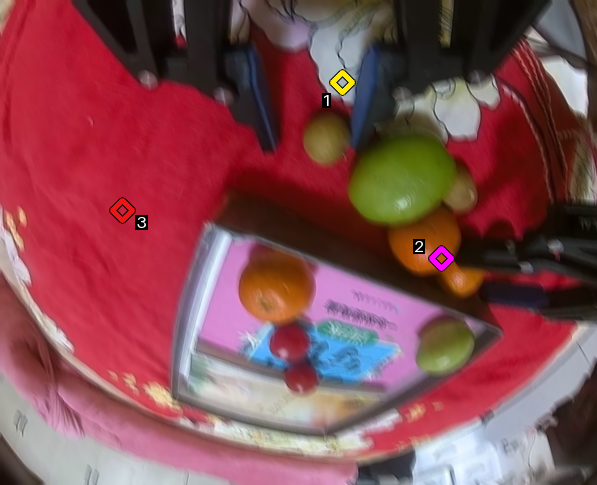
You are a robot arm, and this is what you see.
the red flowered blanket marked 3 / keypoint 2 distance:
195 mm
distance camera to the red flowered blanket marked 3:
139 mm
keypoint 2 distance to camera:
120 mm
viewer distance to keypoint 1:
100 mm
